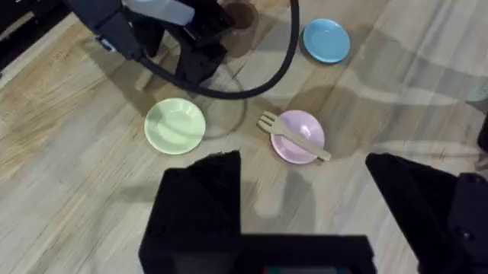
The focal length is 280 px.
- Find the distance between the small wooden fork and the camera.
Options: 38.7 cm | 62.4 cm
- 38.7 cm
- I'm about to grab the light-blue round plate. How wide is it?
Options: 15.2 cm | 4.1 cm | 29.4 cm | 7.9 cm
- 7.9 cm
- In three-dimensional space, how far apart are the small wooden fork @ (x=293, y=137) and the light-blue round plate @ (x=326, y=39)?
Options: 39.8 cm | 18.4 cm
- 18.4 cm
